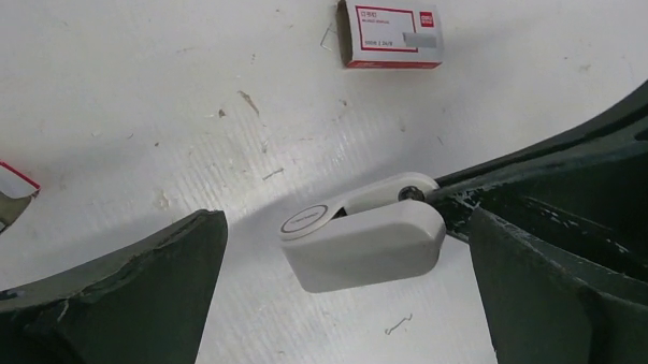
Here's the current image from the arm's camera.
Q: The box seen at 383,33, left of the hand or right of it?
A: right
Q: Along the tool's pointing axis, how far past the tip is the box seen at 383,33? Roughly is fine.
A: approximately 6 inches
